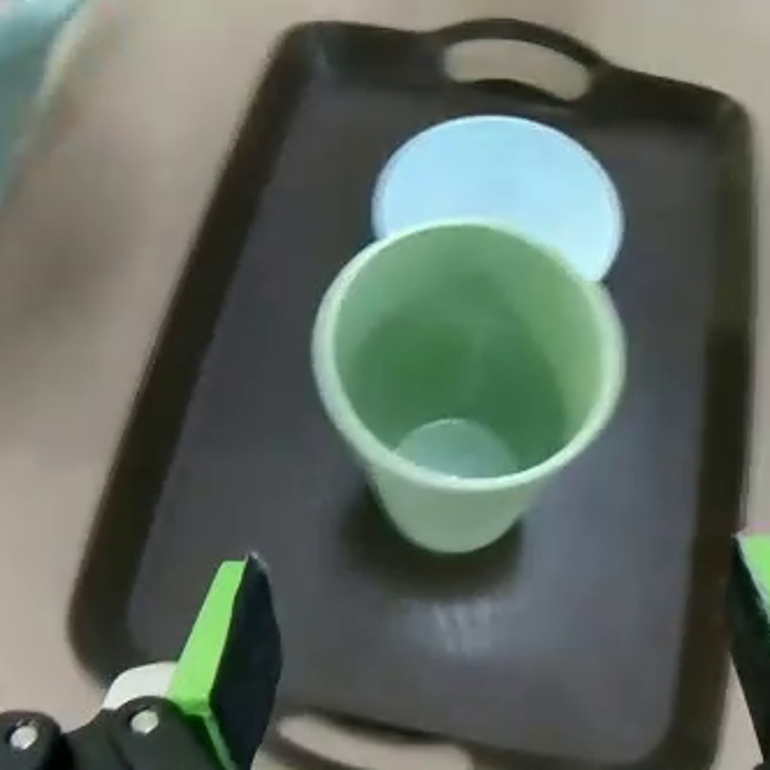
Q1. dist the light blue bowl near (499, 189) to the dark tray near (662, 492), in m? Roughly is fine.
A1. It's about 0.16m.

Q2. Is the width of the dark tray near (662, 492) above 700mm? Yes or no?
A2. No

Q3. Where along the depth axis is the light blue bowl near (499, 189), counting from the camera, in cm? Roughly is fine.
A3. The camera is 40cm from the light blue bowl near (499, 189).

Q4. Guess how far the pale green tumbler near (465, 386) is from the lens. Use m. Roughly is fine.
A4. I'd say 0.36m.

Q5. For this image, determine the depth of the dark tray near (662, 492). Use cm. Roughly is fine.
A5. The camera is 39cm from the dark tray near (662, 492).

